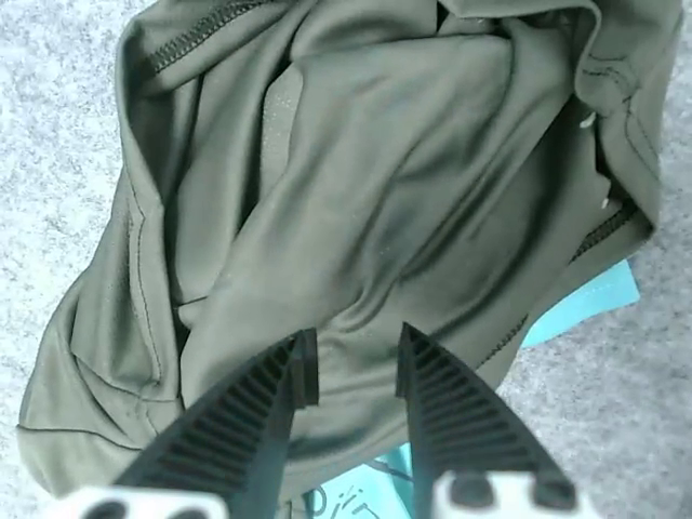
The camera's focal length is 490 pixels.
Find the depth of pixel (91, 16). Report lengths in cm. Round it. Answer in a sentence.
The scene depth at pixel (91, 16) is 18 cm.

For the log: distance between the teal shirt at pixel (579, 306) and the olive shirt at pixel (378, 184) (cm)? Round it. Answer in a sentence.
A string stretched from the teal shirt at pixel (579, 306) to the olive shirt at pixel (378, 184) would measure 10 cm.

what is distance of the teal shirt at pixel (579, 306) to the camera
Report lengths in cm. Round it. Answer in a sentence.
The range from the camera to the teal shirt at pixel (579, 306) is 19 cm.

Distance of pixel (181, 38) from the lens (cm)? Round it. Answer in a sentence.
Pixel (181, 38) has a depth from the camera of 16 cm.

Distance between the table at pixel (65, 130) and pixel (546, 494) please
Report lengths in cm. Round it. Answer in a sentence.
Measured in 3D, the distance from the table at pixel (65, 130) to pixel (546, 494) is 20 cm.

